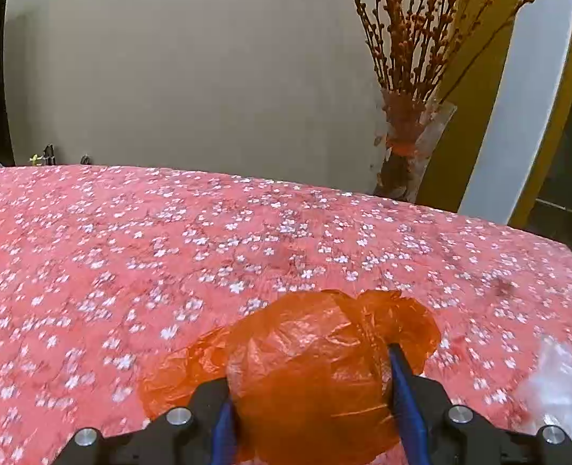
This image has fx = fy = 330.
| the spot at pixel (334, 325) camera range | 0.09 m |
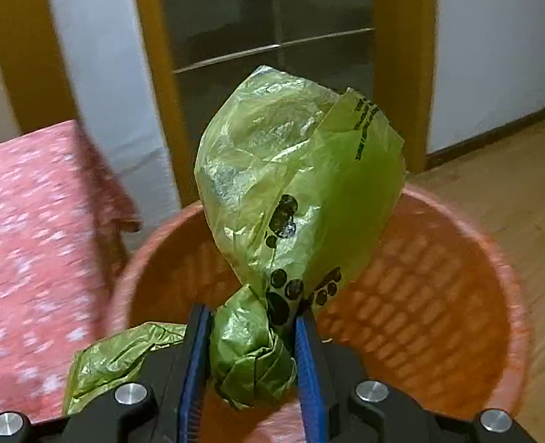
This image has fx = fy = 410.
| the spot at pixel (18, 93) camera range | 0.82 m |
